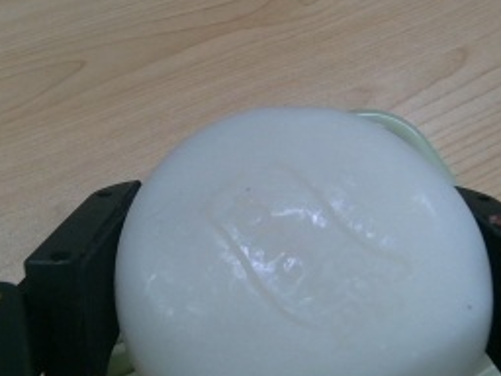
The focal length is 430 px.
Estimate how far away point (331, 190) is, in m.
0.07
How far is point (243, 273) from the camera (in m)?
0.07
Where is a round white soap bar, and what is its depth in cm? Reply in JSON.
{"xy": [304, 288], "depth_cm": 6.5}
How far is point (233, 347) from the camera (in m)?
0.06
